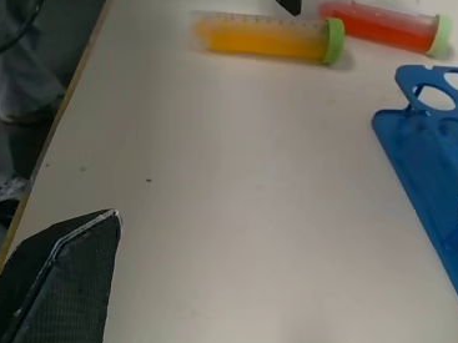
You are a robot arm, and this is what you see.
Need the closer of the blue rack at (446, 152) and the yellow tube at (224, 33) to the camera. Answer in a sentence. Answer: Of the blue rack at (446, 152) and the yellow tube at (224, 33), the shallower in depth is the blue rack.
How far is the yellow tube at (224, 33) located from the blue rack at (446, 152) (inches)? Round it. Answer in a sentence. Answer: The distance of the yellow tube at (224, 33) from the blue rack at (446, 152) is about 7 inches.
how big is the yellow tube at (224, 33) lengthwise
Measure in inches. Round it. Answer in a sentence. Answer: The overall length of the yellow tube at (224, 33) works out to 4 inches.
